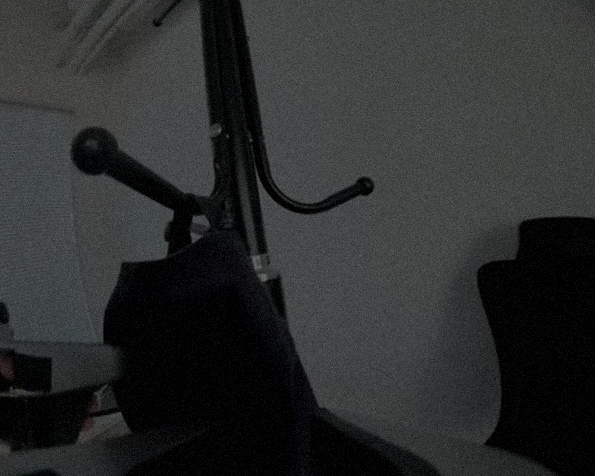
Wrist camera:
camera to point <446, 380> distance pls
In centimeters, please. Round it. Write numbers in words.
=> Sixty-four centimetres
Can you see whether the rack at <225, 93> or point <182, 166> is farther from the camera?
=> Point <182, 166>
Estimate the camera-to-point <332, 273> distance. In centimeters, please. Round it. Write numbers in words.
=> Eighty-two centimetres
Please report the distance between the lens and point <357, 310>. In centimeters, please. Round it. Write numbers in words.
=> Seventy-eight centimetres
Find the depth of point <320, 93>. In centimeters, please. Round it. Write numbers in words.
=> Eighty-four centimetres
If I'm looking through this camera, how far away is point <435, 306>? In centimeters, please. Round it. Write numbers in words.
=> Sixty-eight centimetres
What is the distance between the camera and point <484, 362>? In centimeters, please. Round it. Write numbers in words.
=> Sixty centimetres
